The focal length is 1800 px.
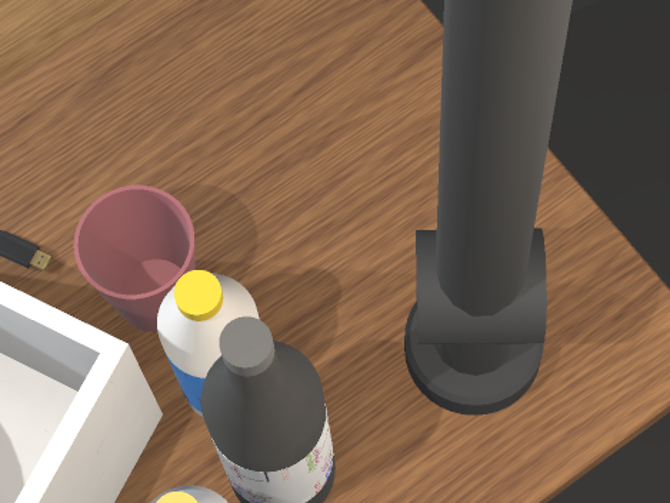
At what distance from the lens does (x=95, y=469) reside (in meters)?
1.20

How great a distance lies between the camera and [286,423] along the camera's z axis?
1084mm

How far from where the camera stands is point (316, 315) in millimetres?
1327

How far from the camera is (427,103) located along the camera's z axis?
138.3 cm

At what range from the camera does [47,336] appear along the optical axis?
1.18 meters

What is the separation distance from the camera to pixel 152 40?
141.1 cm

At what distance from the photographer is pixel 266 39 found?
1.41 metres

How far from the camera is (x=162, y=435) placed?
1.30 meters
